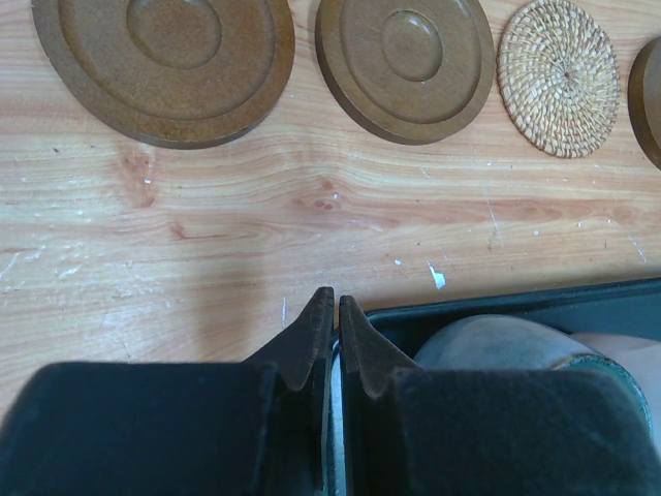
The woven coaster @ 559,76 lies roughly 23.1 cm from the fingertips.
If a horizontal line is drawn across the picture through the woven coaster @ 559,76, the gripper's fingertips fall below it.
